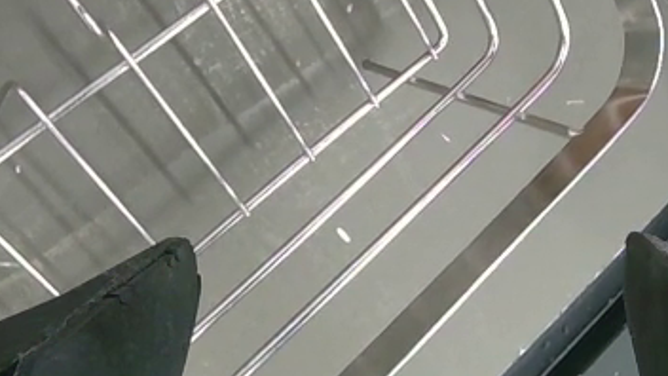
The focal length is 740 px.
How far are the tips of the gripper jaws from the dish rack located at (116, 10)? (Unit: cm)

Estimated at 14.5 centimetres.

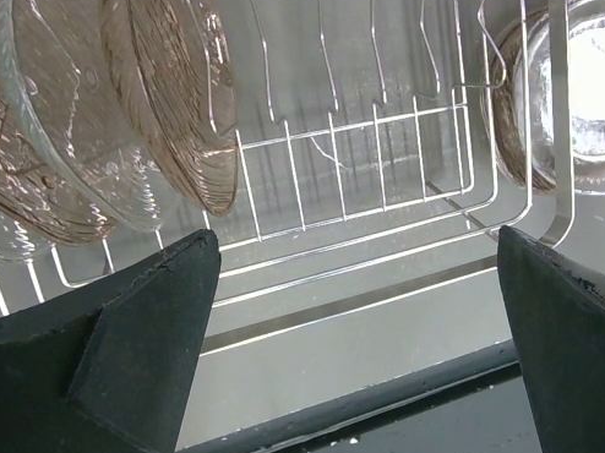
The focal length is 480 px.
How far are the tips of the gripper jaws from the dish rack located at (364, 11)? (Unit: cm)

Estimated at 22.6 centimetres.

